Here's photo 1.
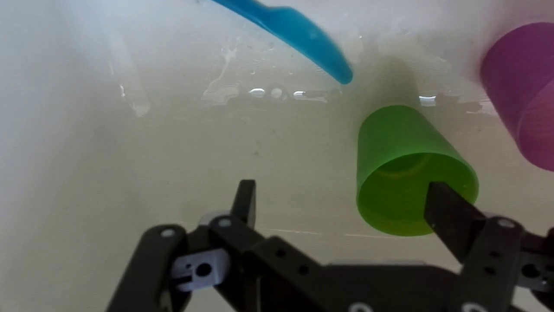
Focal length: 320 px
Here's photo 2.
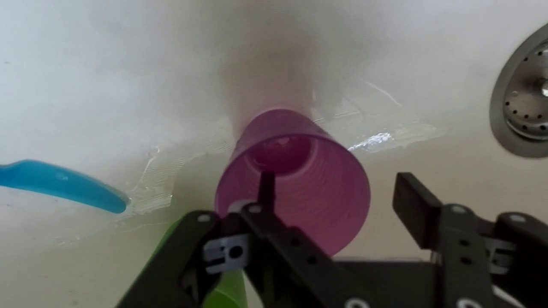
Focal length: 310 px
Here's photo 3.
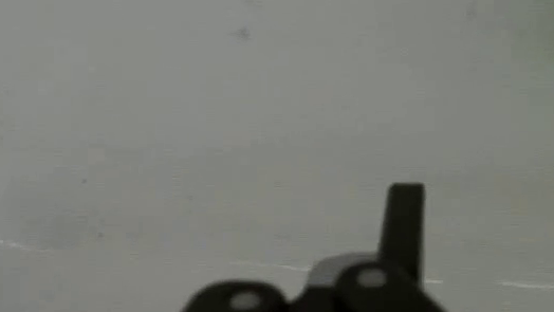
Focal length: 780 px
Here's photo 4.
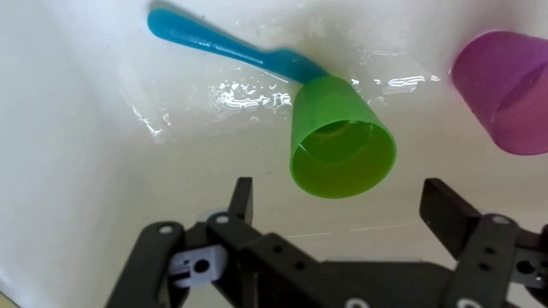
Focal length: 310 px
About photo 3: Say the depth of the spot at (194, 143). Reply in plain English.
Around 10.5 in.
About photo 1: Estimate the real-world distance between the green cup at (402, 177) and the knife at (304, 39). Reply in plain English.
Looks like 5.4 in.
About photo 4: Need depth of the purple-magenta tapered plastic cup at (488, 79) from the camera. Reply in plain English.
Close to 8.6 in.
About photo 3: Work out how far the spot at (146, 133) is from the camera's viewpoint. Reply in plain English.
Approximately 10.6 in.
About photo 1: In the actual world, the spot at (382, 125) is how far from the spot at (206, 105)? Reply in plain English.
About 5.9 in, straight-line.
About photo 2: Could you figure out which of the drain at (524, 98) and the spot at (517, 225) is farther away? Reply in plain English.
The drain at (524, 98), I'd say.
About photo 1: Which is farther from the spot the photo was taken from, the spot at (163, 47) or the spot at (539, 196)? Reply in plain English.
The spot at (539, 196) is the more distant one.
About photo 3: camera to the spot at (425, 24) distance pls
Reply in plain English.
The camera is 8.7 in from the spot at (425, 24).
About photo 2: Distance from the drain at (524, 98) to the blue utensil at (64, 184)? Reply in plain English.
Around 13.6 in, point to point.
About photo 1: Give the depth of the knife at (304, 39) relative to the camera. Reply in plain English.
9.2 in, roughly.
